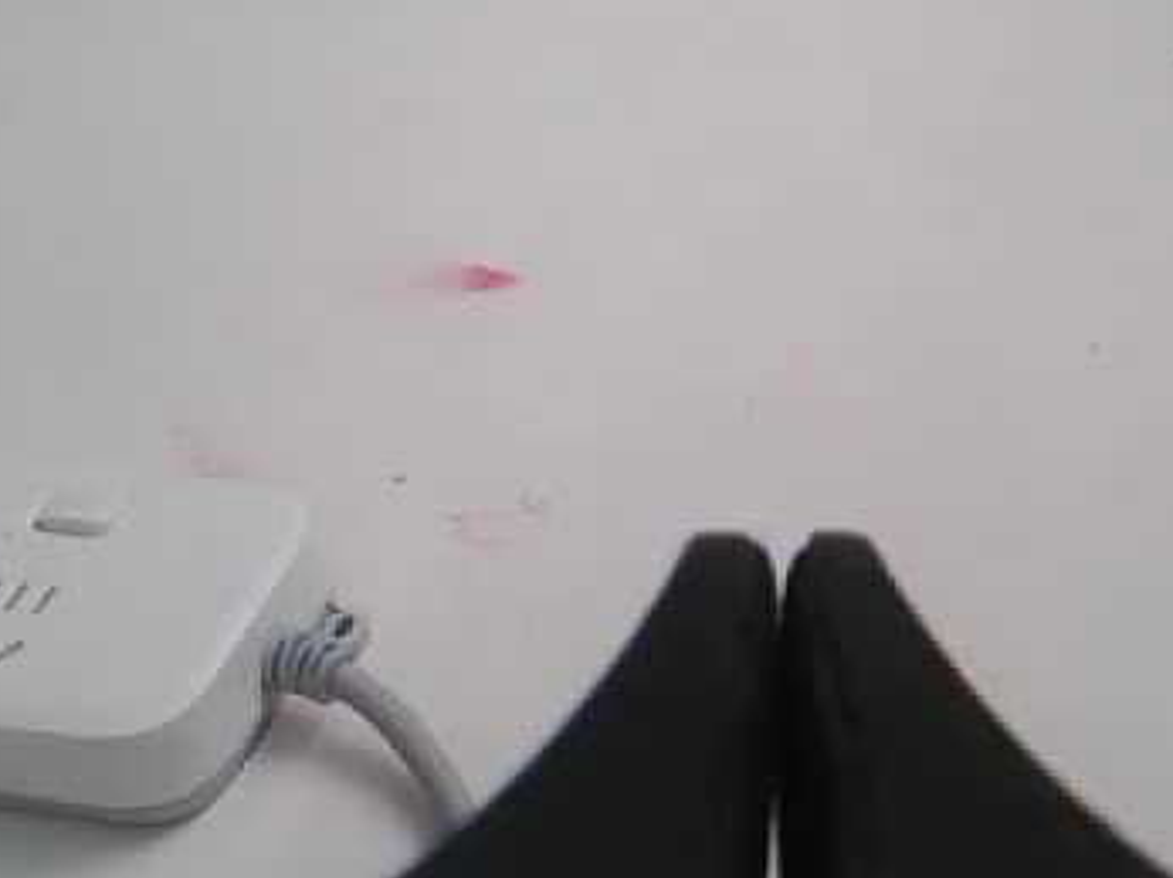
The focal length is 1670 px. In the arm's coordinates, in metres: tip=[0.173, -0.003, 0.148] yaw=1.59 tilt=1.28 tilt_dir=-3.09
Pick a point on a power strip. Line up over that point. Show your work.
Power strip: at (1, 632)
Where the gripper would land: below the image
Error right in the image ≈ -0.153 m
Error up in the image ≈ 0.141 m
Image right, in the arm's axes = (cos(yaw), sin(yaw)) = (cos(1.59), sin(1.59)) = (-0.019, 1.000)
Image up, in the arm's axes = (-sin(yaw), cos(yaw)) = (-1.000, -0.019)
Move = error right × image right + error up × image up = -0.153 × (-0.019, 1.000) + 0.141 × (-1.000, -0.019) = (-0.138, -0.156) m
New position = tip + move = (0.173, -0.003) + (-0.138, -0.156) = (0.035, -0.159) m
Distance to move = √((-0.138)² + (-0.156)²) = 0.208 m
Already lined up (within 0.02 m)? 0.208 ≥ 0.02, so no
